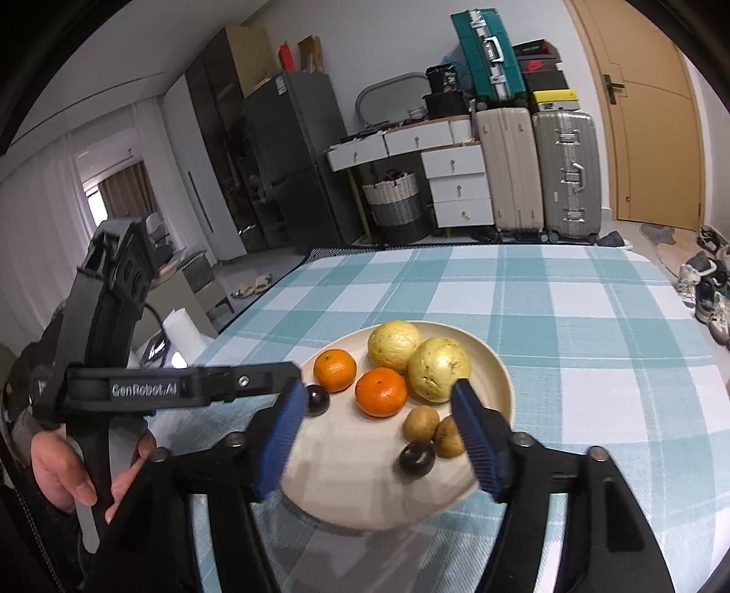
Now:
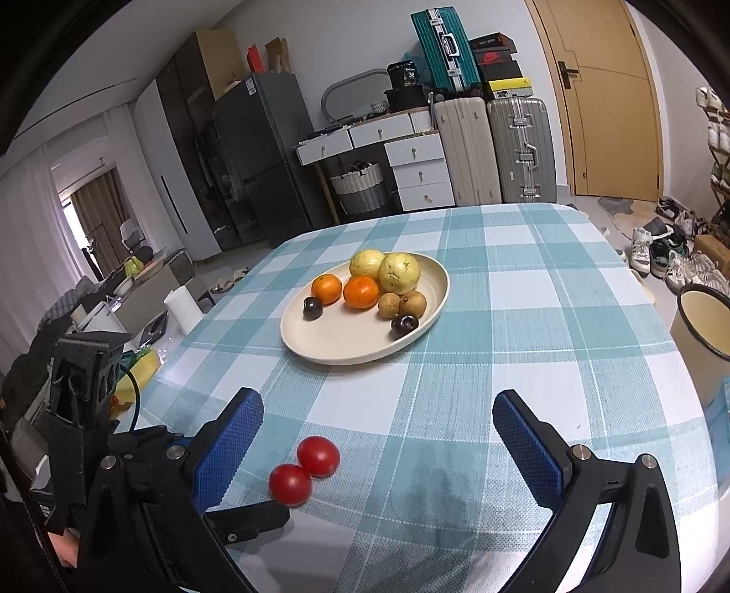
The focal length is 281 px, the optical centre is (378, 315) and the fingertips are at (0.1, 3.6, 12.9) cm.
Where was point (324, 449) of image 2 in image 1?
out of view
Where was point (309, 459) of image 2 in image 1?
out of view
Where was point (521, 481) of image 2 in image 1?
out of view
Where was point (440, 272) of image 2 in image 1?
[498, 369]
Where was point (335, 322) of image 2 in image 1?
[344, 431]
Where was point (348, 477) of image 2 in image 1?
out of view
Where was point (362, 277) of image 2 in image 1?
[384, 369]
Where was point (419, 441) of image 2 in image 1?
out of view
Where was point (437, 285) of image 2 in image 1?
[495, 388]
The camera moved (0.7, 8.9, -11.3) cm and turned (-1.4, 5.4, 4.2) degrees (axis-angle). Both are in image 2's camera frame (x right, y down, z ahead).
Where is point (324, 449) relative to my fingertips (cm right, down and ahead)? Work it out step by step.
In image 1: out of view, so can't triangulate
Depth by eye: about 18.6 cm
Right of the camera: about -3.9 cm
Down from the camera: about 9.8 cm
From the fingertips = (right, down, depth) - fingertips = (-3.9, 9.8, 18.6) - (0.1, 3.6, 12.9) = (-4.0, 6.2, 5.7) cm
Between the fingers? no
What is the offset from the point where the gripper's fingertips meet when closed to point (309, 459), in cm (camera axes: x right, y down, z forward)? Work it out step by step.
In image 1: out of view, so can't triangulate
Depth by eye: about 18.0 cm
Right of the camera: about -4.9 cm
Down from the camera: about 10.4 cm
From the fingertips = (right, down, depth) - fingertips = (-4.9, 10.4, 18.0) - (0.1, 3.6, 12.9) = (-5.0, 6.8, 5.1) cm
Between the fingers? no
